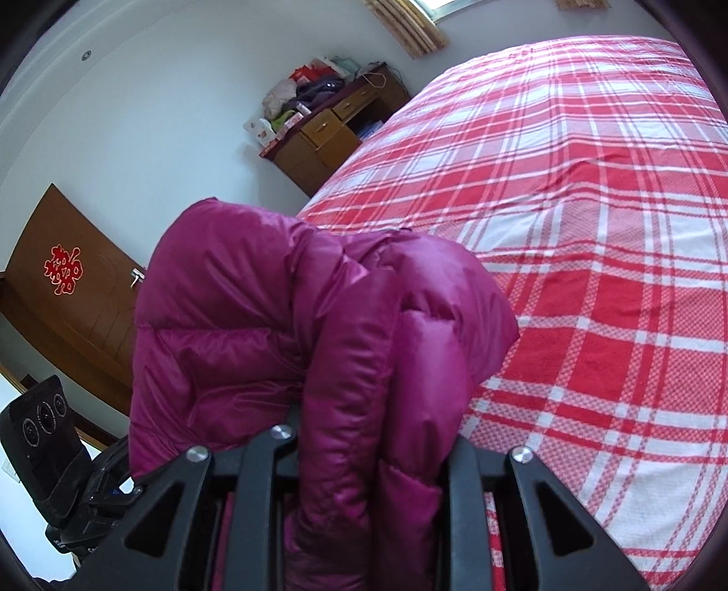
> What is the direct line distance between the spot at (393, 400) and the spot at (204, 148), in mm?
Straight line: 2269 millimetres.
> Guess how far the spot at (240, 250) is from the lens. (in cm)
11.2 centimetres.
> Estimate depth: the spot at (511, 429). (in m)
Around 0.113 metres.
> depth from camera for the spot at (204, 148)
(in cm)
It's about 160.5 centimetres away.
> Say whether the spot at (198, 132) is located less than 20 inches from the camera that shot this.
no
